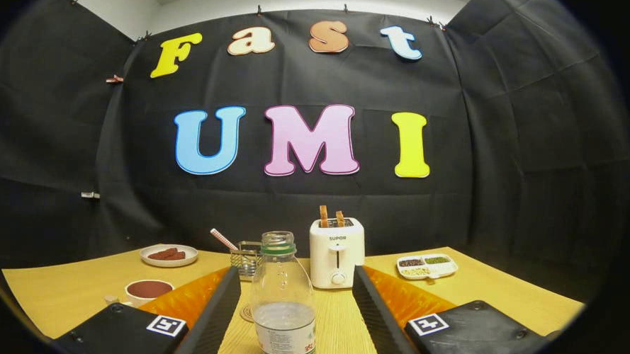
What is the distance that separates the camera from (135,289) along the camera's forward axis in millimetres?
224

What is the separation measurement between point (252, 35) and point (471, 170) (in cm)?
124.9

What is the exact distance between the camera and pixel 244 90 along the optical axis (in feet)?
2.85

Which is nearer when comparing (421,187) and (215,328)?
(215,328)

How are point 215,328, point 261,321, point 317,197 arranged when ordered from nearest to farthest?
point 215,328
point 261,321
point 317,197

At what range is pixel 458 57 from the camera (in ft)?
2.89

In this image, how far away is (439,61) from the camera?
90.0 centimetres

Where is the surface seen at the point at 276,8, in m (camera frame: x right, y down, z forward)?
(-0.204, -1.131, 0.988)

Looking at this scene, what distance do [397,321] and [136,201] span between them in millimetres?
1185

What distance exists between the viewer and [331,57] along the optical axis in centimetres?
89.3

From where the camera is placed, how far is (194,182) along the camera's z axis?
2.720 feet

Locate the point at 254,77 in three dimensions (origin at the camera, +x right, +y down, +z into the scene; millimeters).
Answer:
(-253, -486, 878)

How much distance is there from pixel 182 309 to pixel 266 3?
160.3 cm

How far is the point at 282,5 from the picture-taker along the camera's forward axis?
99.1cm

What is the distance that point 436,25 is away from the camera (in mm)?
941

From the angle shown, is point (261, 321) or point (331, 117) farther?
point (331, 117)

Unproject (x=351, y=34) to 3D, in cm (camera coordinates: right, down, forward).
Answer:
(19.4, -79.5, 91.9)

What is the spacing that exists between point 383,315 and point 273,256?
0.11m

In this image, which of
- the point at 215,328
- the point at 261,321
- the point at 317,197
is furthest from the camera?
the point at 317,197

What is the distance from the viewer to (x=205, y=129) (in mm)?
847

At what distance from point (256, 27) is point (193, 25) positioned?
0.47m

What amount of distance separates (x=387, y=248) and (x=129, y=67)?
1.80 m
